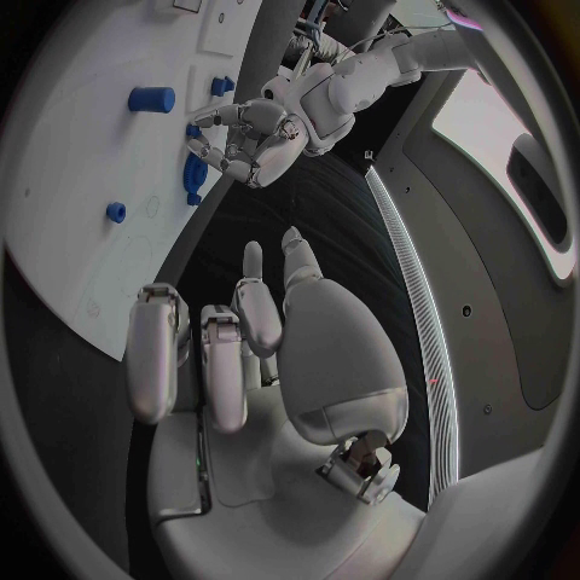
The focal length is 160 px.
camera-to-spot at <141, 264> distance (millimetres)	161
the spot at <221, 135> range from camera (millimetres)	265
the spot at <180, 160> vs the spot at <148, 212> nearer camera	spot at <148, 212>
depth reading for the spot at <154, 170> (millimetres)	129
